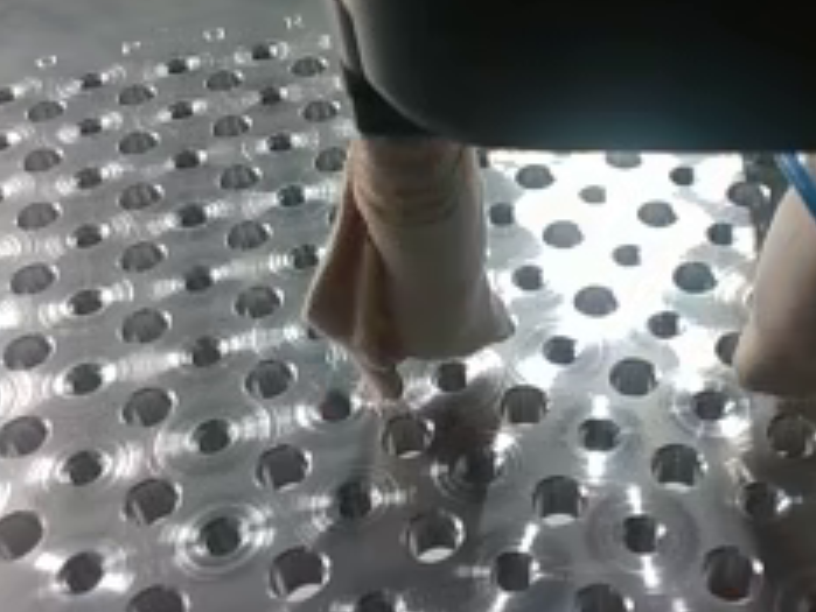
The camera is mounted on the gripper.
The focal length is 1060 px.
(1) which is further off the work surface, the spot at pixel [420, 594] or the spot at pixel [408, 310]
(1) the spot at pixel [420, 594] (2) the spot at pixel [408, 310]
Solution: (2)
